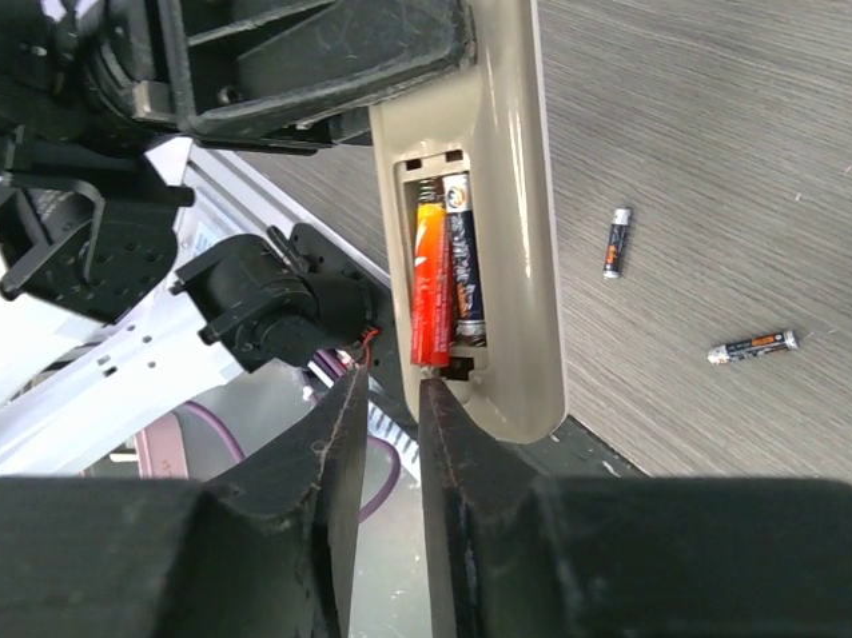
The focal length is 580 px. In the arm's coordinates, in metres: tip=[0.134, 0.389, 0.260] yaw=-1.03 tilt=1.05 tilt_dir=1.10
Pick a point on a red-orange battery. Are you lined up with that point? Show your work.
Red-orange battery: at (433, 310)
Where the gripper would land if lowered vertically: (684, 337)
Error right in the image ≈ 0.003 m
Error up in the image ≈ 0.020 m
Image right, in the arm's axes = (cos(yaw), sin(yaw)) = (cos(-1.03), sin(-1.03)) = (0.515, -0.857)
Image up, in the arm's axes = (-sin(yaw), cos(yaw)) = (0.857, 0.515)
Move = error right × image right + error up × image up = 0.003 × (0.515, -0.857) + 0.020 × (0.857, 0.515) = (0.019, 0.008) m
Goal = tip + move = (0.134, 0.389) + (0.019, 0.008) = (0.153, 0.397) m
Distance to move = √(0.019² + 0.008²) = 0.021 m
Lined up (within 0.02 m)? 0.021 ≥ 0.02, so no
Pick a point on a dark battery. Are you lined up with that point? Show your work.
Dark battery: at (779, 341)
Where the gripper would land if lowered vertically: (684, 337)
Error right in the image ≈ 0.047 m
Error up in the image ≈ 0.001 m
Image right, in the arm's axes = (cos(yaw), sin(yaw)) = (cos(-1.03), sin(-1.03)) = (0.515, -0.857)
Image up, in the arm's axes = (-sin(yaw), cos(yaw)) = (0.857, 0.515)
Move = error right × image right + error up × image up = 0.047 × (0.515, -0.857) + 0.001 × (0.857, 0.515) = (0.025, -0.040) m
Goal = tip + move = (0.134, 0.389) + (0.025, -0.040) = (0.159, 0.349) m
Distance to move = √(0.025² + (-0.040)²) = 0.047 m
Lined up (within 0.02 m)? 0.047 ≥ 0.02, so no
